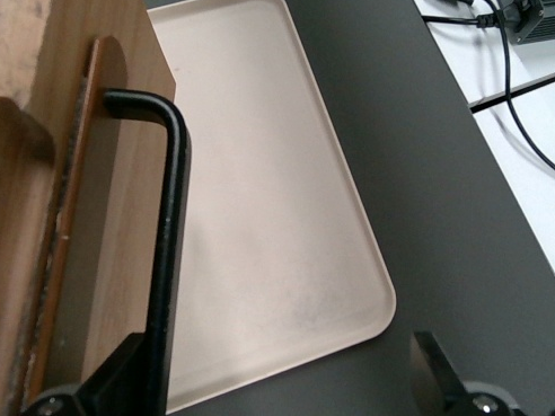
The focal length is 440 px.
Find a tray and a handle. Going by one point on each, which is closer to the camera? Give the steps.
Tray: pixel (267, 258), depth ≈ 41.4 cm
Handle: pixel (173, 258), depth ≈ 13.8 cm
Compare the depths: 13.8 < 41.4
Answer: handle
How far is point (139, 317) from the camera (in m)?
0.211
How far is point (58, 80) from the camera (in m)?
0.130
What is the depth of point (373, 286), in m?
0.415
